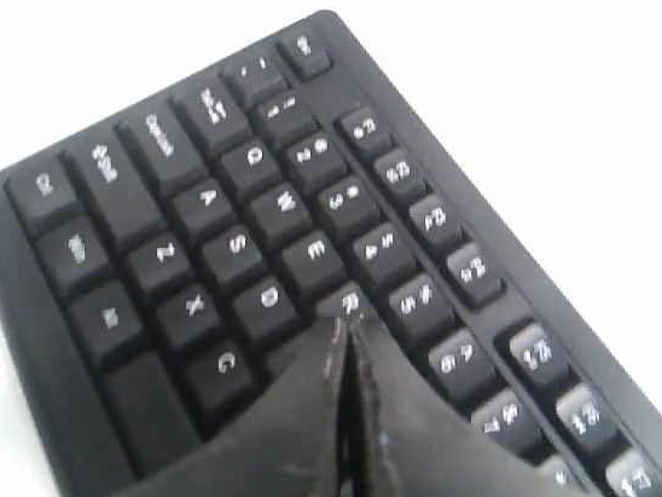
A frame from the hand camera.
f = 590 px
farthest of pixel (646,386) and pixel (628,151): Pixel (628,151).
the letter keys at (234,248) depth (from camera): 18 cm.
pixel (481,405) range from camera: 16 cm.
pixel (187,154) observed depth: 19 cm.
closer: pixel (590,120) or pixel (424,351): Pixel (424,351).
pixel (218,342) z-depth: 17 cm.
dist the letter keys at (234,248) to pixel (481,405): 8 cm.
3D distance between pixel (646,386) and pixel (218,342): 13 cm.
